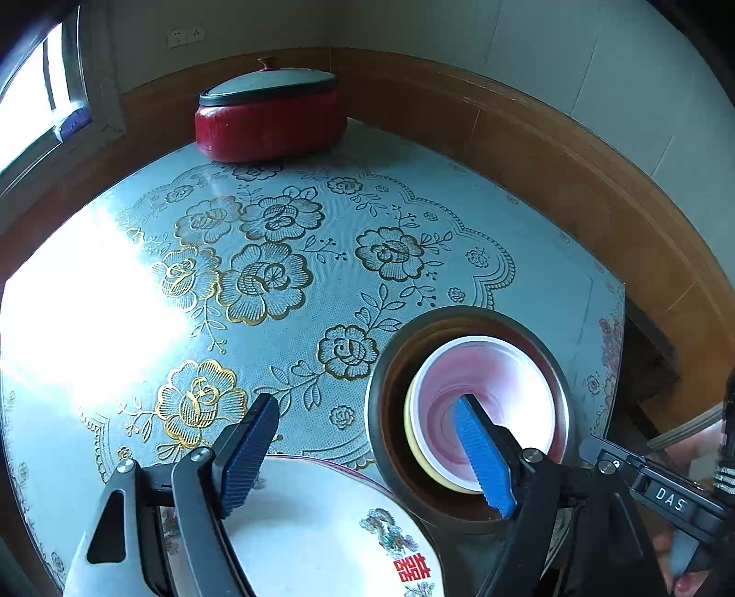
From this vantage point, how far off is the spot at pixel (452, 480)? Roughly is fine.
~15 cm
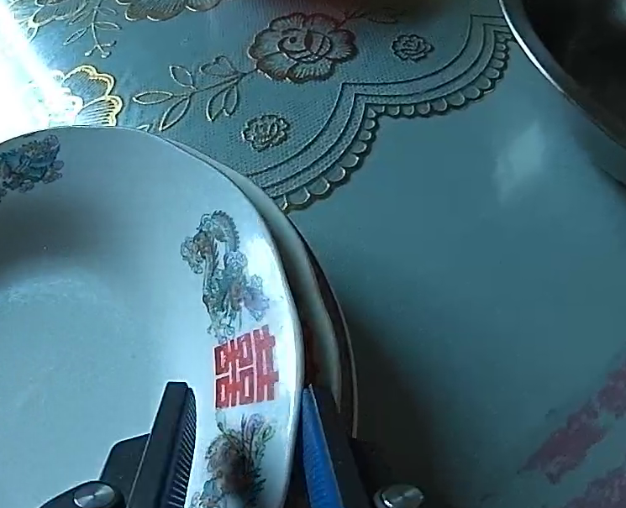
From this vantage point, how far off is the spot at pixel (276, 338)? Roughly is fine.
~13 cm
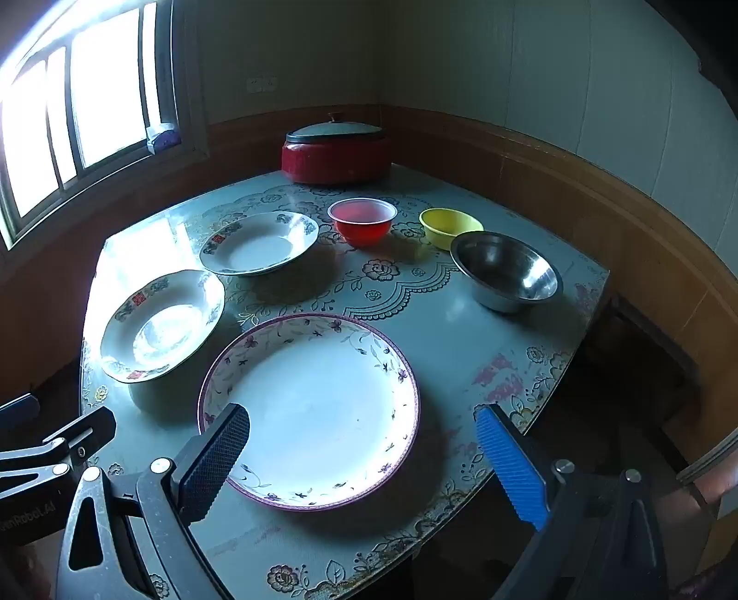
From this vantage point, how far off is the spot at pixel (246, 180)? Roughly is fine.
~78 cm
